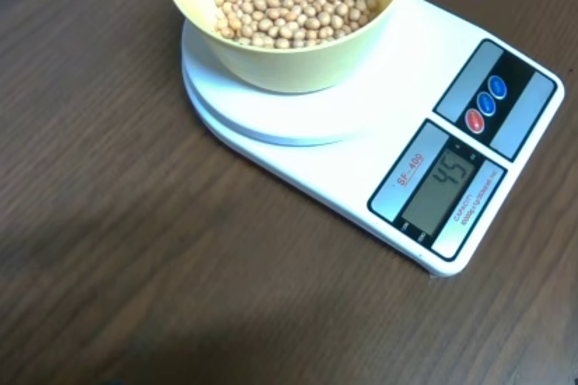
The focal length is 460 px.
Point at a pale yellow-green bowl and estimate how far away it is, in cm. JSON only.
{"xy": [305, 69], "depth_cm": 21.5}
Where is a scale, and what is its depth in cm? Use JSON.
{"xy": [405, 144], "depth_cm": 25.4}
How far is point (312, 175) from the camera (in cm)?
24.7
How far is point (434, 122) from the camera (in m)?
0.261
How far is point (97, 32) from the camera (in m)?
0.307
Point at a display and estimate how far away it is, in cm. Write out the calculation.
Pixel: (445, 182)
Endpoints: (424, 182), (454, 202)
Size in the image = √((454 − 424)² + (202 − 182)²) = 36 px
Physical size ≈ 2.0 cm
Distance from the camera = focal length × physical size ÷ size in the image = 460 × 2.0 ÷ 36 = 25.6 cm
